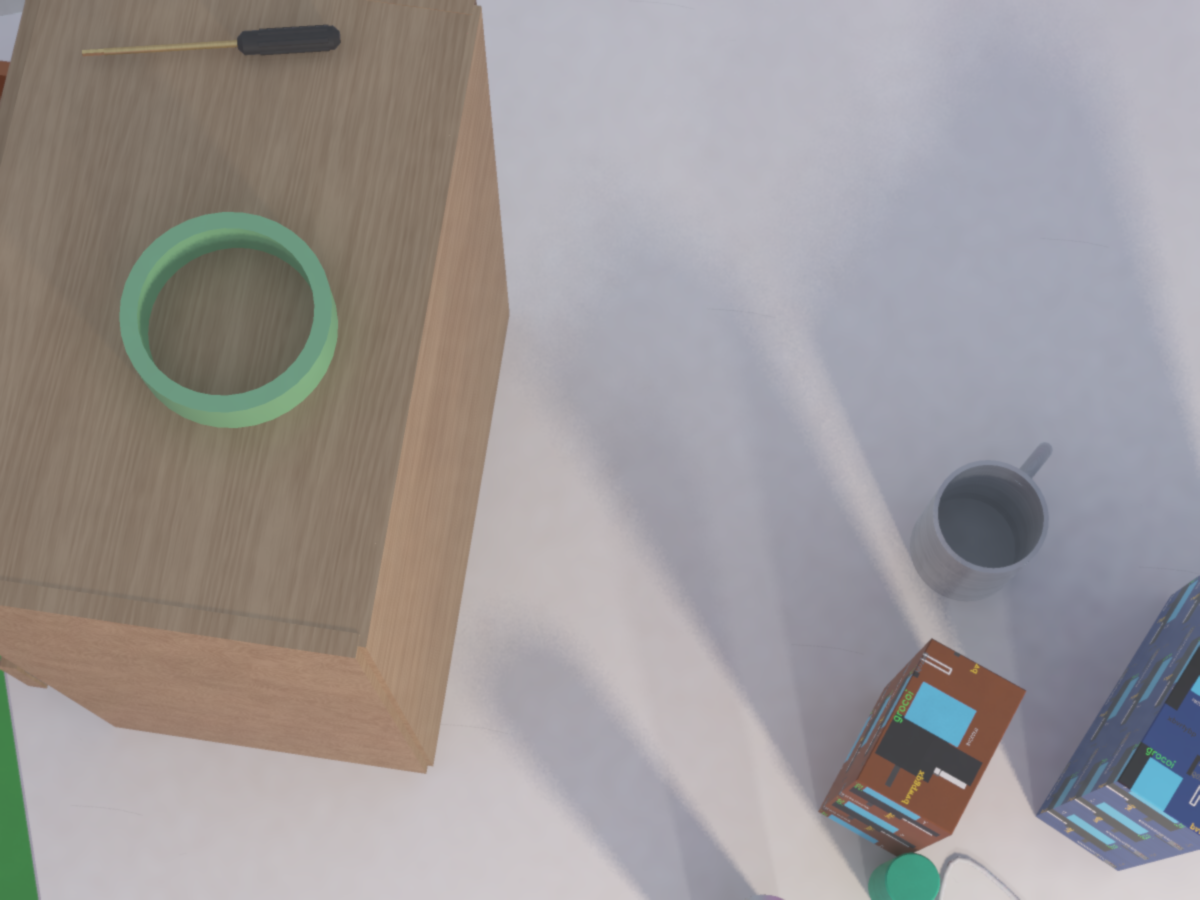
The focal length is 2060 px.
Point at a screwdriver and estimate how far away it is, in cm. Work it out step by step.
Position in the image: (251, 42)
Edges: (82, 53), (340, 37)
Size in pixels = sqrt((340 - 82)^2 + (53 - 37)^2) = 258 px
Physical size ≈ 11.7 cm
Distance = focal length * physical size / size in pixels = 2060 * 11.7 / 258 = 93.4 cm
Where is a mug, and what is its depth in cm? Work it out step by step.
Position in the image: (981, 527)
Edges: (925, 582), (1047, 459)
Size in pixels = sqrt((1047 - 925)^2 + (582 - 459)^2) = 173 px
Physical size ≈ 11.0 cm
Distance = focal length * physical size / size in pixels = 2060 * 11.0 / 173 = 131.0 cm
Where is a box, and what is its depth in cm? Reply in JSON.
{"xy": [922, 751], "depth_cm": 111.8}
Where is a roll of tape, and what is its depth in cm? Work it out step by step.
Position in the image: (192, 247)
Edges: (181, 223), (278, 416)
Size in pixels = sqrt((278 - 181)^2 + (416 - 223)^2) = 216 px
Physical size ≈ 9.5 cm
Distance = focal length * physical size / size in pixels = 2060 * 9.5 / 216 = 90.6 cm
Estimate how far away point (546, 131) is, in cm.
140.6
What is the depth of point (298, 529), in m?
0.886
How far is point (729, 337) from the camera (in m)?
1.369
